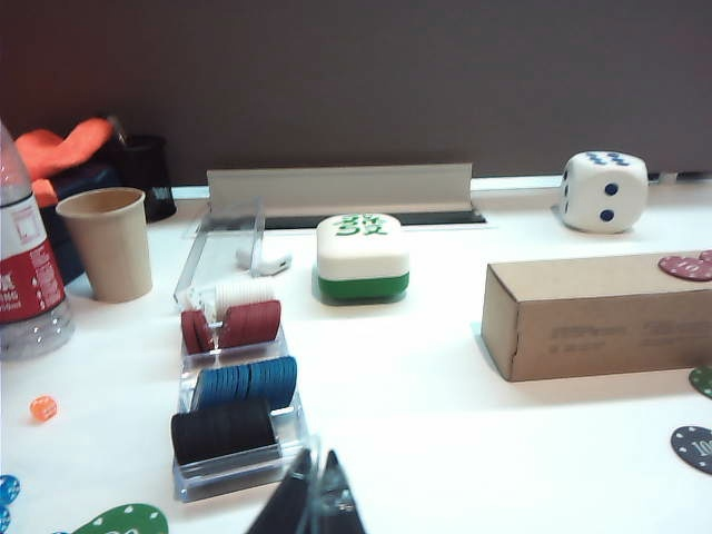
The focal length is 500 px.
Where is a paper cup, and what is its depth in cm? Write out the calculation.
Location: (107, 244)
Edges: (99, 189), (110, 302)
Apparent span = √((110 - 99)² + (302 - 189)²) = 114 px
Real span ≈ 10.9 cm
Distance from the camera = focal length · real span / apparent span = 500 · 10.9 / 114 = 47.8 cm
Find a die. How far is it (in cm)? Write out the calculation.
Location: (603, 193)
Edges: (604, 151), (604, 233)
Apparent span = 233 - 151 = 82 px
Real span ≈ 10.1 cm
Distance from the camera = focal length · real span / apparent span = 500 · 10.1 / 82 = 61.6 cm
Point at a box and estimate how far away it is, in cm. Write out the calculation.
Location: (601, 313)
Edges: (593, 257), (600, 375)
Apparent span = √((600 - 593)² + (375 - 257)²) = 118 px
Real span ≈ 9.0 cm
Distance from the camera = focal length · real span / apparent span = 500 · 9.0 / 118 = 38.1 cm
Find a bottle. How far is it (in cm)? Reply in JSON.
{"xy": [28, 279], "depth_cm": 38.2}
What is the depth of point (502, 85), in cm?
69.3
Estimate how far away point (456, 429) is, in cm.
32.7
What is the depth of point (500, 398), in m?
0.352
